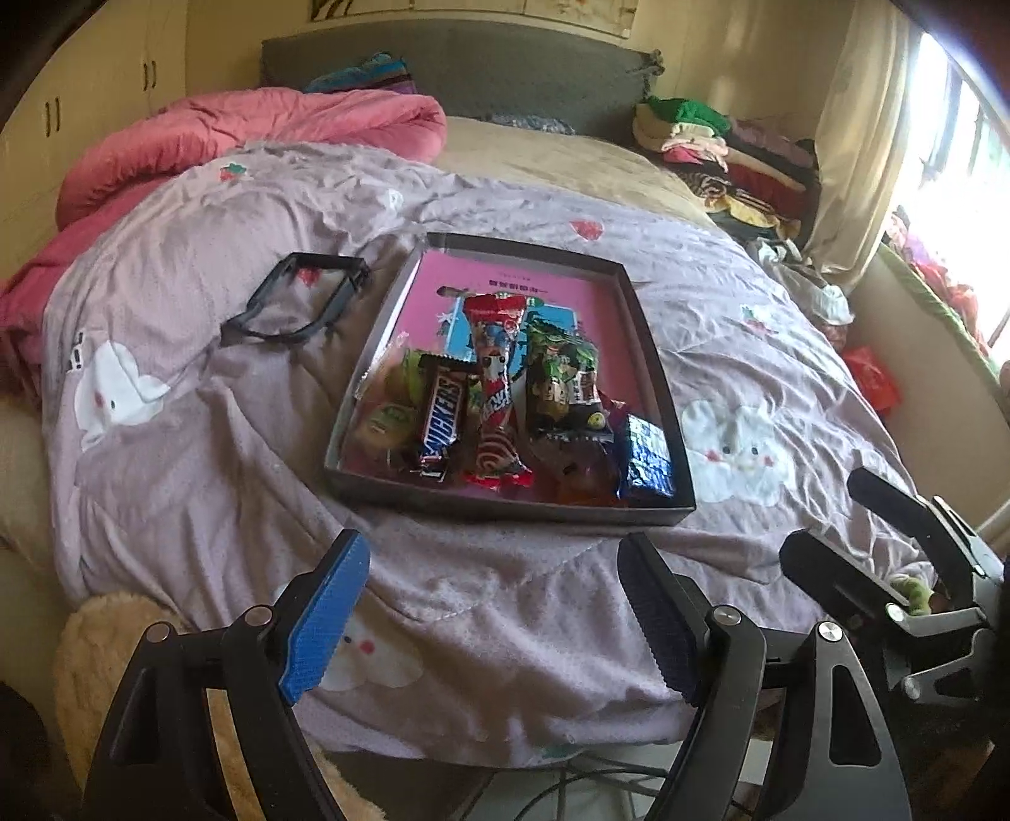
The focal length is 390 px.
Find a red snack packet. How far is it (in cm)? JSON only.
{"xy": [492, 314], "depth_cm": 22.1}
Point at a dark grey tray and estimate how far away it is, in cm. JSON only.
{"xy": [348, 485], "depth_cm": 21.2}
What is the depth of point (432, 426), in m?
0.21
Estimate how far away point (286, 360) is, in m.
0.29
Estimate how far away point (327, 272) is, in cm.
35.8
